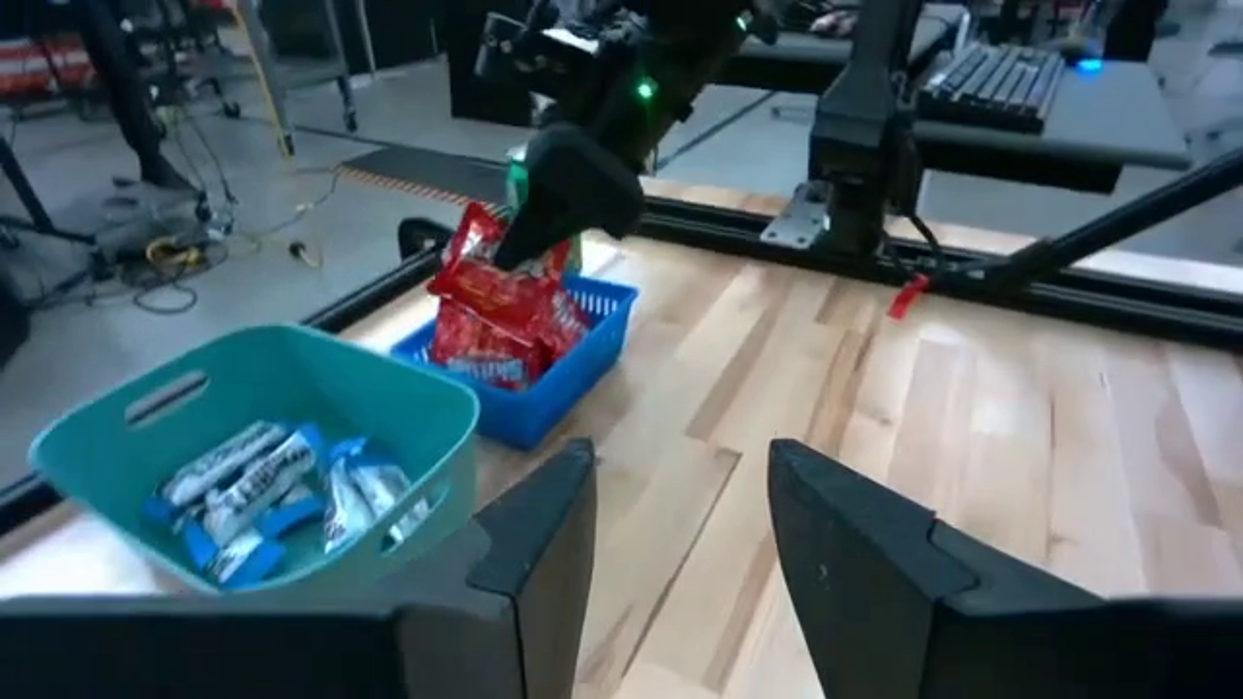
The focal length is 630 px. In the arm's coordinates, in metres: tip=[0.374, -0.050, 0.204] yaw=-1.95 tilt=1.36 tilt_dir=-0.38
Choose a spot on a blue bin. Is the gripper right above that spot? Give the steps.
Blue bin: at (278, 371)
Spot straight below the gripper: below the image
Gap right in the image ≈ -0.235 m
Gap up in the image ≈ 0.256 m
Image right, in the arm's axes = (cos(yaw), sin(yaw)) = (cos(-1.95), sin(-1.95)) = (-0.370, -0.929)
Image up, in the arm's axes = (-sin(yaw), cos(yaw)) = (0.929, -0.370)
Move = gap right * image right + gap up * image up = -0.235 * (-0.370, -0.929) + 0.256 * (0.929, -0.370) = (0.325, 0.124) m
Goal = tip + move = (0.374, -0.050) + (0.325, 0.124) = (0.699, 0.074) m
Distance to move = sqrt(0.325^2 + 0.124^2) = 0.348 m
Lined up (within 0.02 m)? 0.348 >= 0.02, so no
